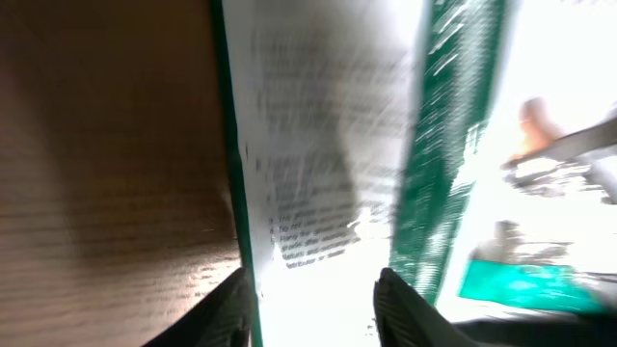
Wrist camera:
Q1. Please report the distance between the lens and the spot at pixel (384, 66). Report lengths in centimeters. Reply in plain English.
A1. Roughly 10.3 centimetres.

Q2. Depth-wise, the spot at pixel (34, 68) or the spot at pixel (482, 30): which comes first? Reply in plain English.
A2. The nearer one is the spot at pixel (34, 68).

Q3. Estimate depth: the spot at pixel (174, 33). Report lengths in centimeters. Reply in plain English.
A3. Roughly 8.3 centimetres from the viewpoint.

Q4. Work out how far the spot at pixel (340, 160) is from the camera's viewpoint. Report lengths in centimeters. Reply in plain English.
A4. Roughly 10.7 centimetres.

